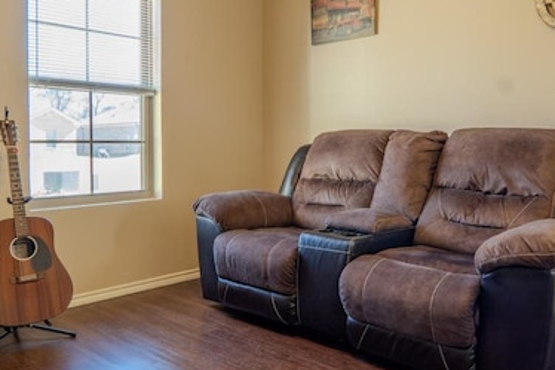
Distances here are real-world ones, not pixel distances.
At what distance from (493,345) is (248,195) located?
5.61 ft

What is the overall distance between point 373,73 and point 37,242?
231 cm

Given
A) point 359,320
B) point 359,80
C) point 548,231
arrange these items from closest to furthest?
1. point 548,231
2. point 359,320
3. point 359,80

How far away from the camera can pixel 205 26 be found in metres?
3.91

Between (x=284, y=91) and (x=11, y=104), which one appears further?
(x=284, y=91)

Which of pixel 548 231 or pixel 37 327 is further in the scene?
pixel 37 327

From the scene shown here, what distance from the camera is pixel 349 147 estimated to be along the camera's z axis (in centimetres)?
325

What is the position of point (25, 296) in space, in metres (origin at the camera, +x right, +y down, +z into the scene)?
(-1.20, 0.53, 2.64)

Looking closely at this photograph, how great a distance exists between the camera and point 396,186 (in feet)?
9.50

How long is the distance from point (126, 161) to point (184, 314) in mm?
1141

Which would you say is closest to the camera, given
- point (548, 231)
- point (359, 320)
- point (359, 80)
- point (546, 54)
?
point (548, 231)

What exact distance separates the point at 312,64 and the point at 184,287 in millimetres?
1860

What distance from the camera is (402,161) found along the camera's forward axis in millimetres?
2932

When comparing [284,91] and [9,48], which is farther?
[284,91]

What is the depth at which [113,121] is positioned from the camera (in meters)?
3.54

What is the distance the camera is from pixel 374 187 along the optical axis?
3.05 meters

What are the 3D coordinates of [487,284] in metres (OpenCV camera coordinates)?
(0.77, 0.37, 1.92)

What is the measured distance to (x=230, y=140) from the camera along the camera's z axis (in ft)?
13.5

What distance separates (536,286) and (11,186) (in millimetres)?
2432

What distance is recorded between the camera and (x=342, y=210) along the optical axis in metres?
3.11

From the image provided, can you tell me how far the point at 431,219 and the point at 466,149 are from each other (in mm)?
413

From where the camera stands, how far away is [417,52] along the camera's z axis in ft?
11.1

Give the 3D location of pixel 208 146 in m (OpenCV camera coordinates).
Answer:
(-0.50, -0.28, 3.97)
